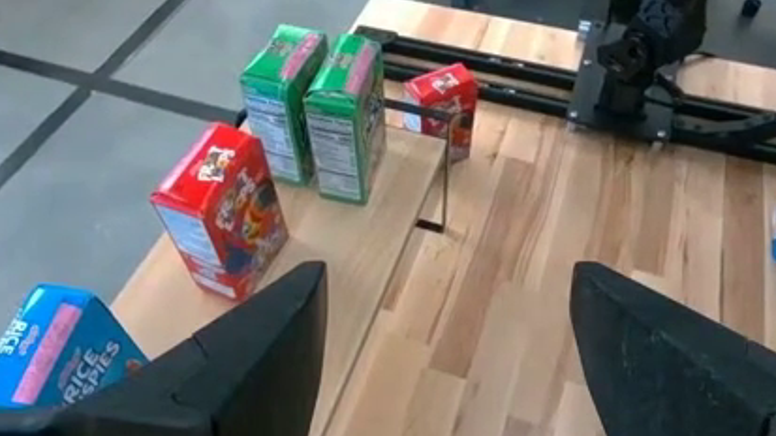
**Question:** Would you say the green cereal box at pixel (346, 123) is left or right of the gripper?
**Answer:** left

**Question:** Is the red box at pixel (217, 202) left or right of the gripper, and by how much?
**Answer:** 13.0 centimeters to the left

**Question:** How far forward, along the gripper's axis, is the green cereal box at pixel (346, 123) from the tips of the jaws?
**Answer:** 34.1 centimeters

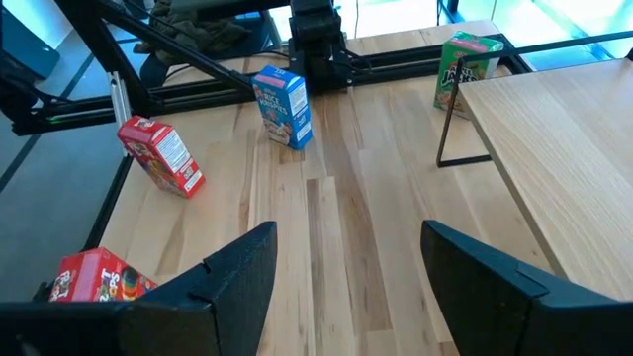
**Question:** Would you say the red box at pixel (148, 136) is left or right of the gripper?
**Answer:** left

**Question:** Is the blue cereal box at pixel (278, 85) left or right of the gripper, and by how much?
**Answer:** 7.4 centimeters to the left

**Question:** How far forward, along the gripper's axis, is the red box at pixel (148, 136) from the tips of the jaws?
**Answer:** 31.8 centimeters

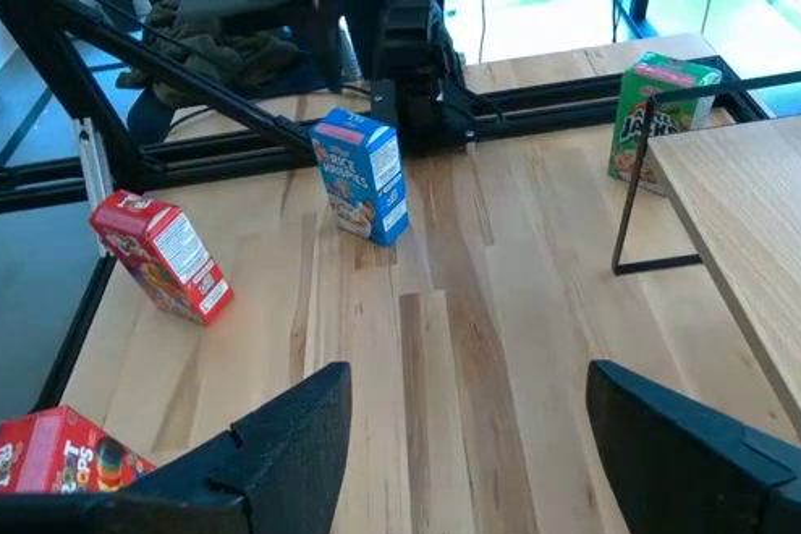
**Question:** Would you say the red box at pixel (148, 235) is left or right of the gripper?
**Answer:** left

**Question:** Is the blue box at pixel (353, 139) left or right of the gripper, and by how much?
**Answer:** 7.5 centimeters to the left

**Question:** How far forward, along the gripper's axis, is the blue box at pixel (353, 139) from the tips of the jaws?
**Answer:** 38.4 centimeters

